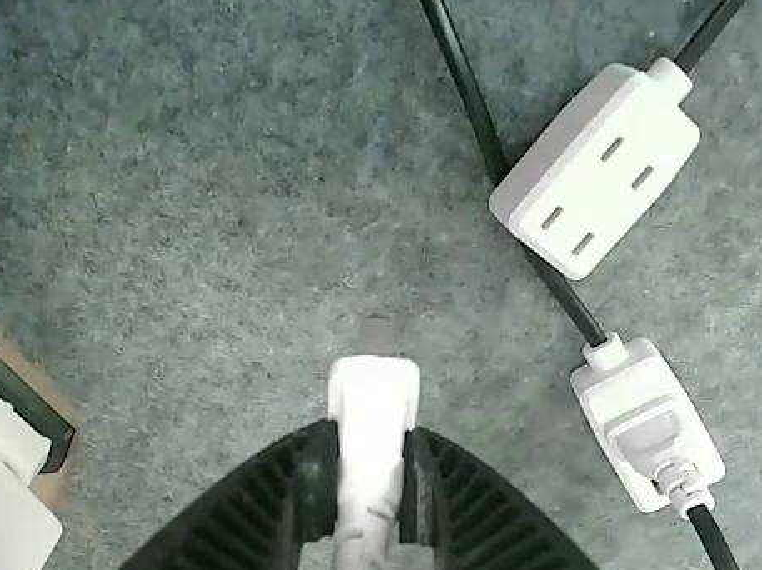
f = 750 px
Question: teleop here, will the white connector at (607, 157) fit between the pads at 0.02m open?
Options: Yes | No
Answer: No

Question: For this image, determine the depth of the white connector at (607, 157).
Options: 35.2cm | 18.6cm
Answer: 18.6cm

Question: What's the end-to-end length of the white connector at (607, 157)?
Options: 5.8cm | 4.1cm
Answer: 5.8cm

